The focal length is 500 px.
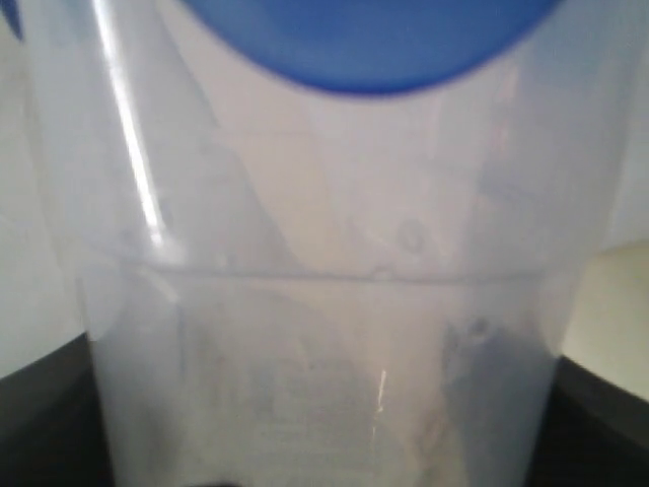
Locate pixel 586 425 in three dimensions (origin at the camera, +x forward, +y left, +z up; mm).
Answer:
(74, -39, -30)

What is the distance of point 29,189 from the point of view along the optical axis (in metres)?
0.380

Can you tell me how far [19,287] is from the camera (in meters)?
0.368

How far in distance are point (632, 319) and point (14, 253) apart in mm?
388

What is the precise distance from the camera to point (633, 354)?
193mm

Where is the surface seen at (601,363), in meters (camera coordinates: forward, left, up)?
(0.209, -0.116, -0.059)

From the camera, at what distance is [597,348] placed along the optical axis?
0.207 metres

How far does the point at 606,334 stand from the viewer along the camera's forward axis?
198 mm

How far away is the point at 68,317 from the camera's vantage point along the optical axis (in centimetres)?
37.3

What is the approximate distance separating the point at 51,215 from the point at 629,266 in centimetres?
37.1

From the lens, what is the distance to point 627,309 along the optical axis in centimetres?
18.3

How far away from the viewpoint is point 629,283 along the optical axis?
0.577 feet

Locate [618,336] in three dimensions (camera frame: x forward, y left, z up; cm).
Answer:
(19.5, -11.4, -4.5)

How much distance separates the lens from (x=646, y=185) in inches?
5.79
